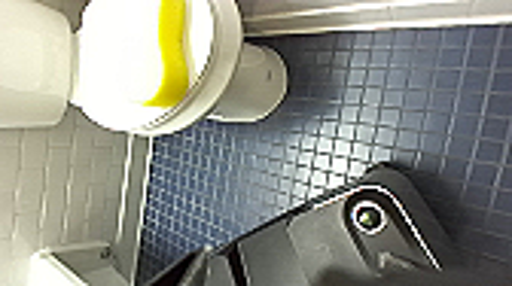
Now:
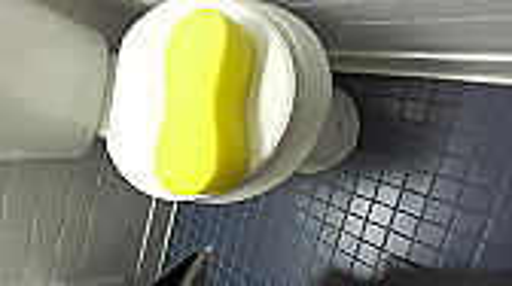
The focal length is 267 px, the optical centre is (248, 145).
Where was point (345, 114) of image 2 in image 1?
[273, 65]
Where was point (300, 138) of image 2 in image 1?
[222, 62]
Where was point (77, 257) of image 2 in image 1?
[61, 223]
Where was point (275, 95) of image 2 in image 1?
[201, 32]
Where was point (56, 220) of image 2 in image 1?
[37, 188]
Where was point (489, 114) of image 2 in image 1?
[370, 51]
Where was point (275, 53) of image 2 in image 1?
[199, 3]
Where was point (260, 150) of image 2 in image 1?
[195, 70]
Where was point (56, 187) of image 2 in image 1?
[34, 157]
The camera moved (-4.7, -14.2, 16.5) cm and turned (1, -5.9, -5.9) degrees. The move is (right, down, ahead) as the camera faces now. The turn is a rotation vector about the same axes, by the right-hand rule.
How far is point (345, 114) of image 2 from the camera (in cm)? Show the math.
In image 1: (273, 65)
Lens distortion: small
Without the rotation = (273, 65) rotated by (-1, 5.9, 5.9) degrees = (309, 73)
Parallax in y = 73 - 114 = -41 px
Pixels from centre = 73 - 145 = -72 px
Depth = (focal length × move down - pixels from centre × move ahead) / parallax = (267 × (-14.2) - (-72) × 16.5) / (-41) = (-3791.4 - (-1188)) / (-41) = -2603.4 / (-41) = 63.5 cm
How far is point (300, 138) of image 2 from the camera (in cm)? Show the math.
In image 1: (222, 62)
Lens distortion: small
Without the rotation = (222, 62) rotated by (-1, 5.9, 5.9) degrees = (258, 67)
Parallax in y = 67 - 138 = -71 px
Pixels from centre = 67 - 145 = -78 px
Depth = (focal length × move down - pixels from centre × move ahead) / parallax = (267 × (-14.2) - (-78) × 16.5) / (-71) = (-3791.4 - (-1287)) / (-71) = -2504.4 / (-71) = 35.3 cm
